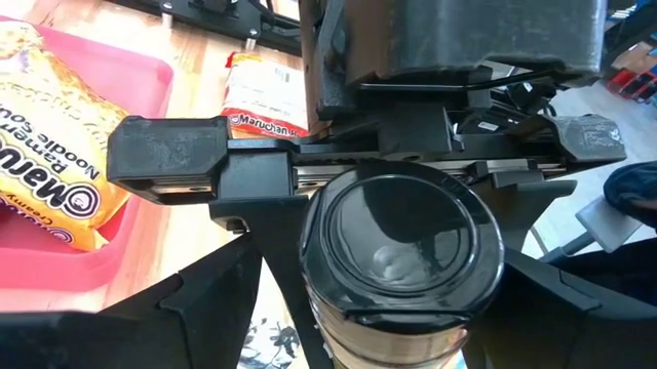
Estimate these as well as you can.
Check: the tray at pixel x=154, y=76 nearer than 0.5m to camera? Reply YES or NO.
YES
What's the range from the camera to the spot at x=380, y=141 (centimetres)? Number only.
10
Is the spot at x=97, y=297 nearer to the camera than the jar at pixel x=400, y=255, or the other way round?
jar at pixel x=400, y=255
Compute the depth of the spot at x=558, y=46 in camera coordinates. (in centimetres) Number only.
7
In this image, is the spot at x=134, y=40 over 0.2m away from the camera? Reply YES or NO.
YES
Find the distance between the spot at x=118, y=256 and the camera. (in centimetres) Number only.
21
